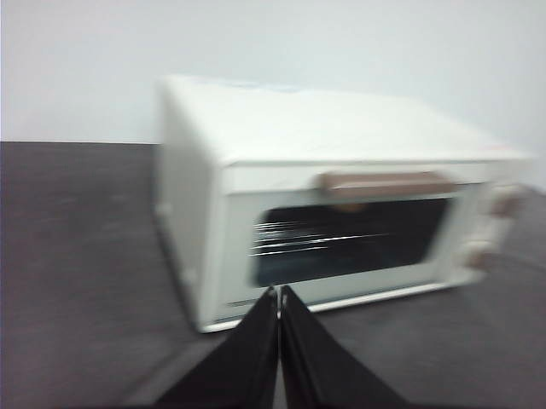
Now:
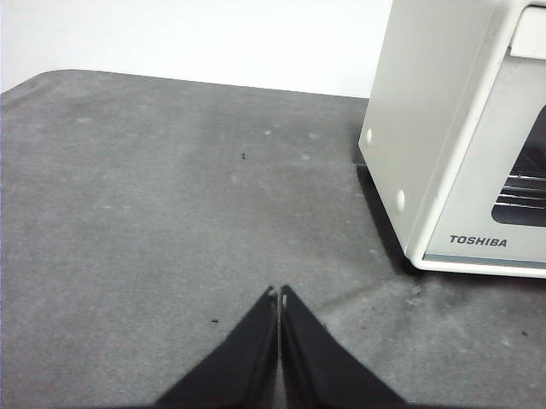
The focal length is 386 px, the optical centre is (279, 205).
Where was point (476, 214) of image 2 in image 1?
[239, 284]
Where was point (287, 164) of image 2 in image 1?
[91, 239]
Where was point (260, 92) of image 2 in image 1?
[55, 149]
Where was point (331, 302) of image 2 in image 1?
[139, 380]
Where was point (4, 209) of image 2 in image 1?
out of view
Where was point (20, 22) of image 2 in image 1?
out of view
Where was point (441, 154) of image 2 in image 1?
[204, 251]
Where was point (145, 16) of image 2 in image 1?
out of view
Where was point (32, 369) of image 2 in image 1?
out of view
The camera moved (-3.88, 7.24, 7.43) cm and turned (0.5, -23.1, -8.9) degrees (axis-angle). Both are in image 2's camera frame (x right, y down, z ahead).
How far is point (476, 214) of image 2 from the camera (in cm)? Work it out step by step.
In image 1: (239, 284)
Lens distortion: small
Corrected for the turn = (239, 284) rotated by (-0.5, 23.1, 8.9) degrees = (385, 295)
Disparity in x = 385 - 476 = -91 px
Pixels from centre = 385 - 279 = 106 px
Depth = (focal length × move right - pixels from centre × move ahead) / disparity = (386 × (-3.88) - 106 × 7.43) / (-91) = (-1497.68 - 787.58) / (-91) = -2285.26 / (-91) = 25.1 cm
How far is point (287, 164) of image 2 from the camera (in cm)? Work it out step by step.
In image 1: (91, 239)
Lens distortion: small
Corrected for the turn = (91, 239) rotated by (-0.5, 23.1, 8.9) degrees = (256, 224)
Disparity in y = 224 - 164 = 60 px
Pixels from centre = 224 - 205 = 19 px
Depth = (focal length × move down - pixels from centre × move ahead) / disparity = (386 × 7.24 - 19 × 7.43) / 60 = (2794.64 - 141.17) / 60 = 2653.47 / 60 = 44.2 cm
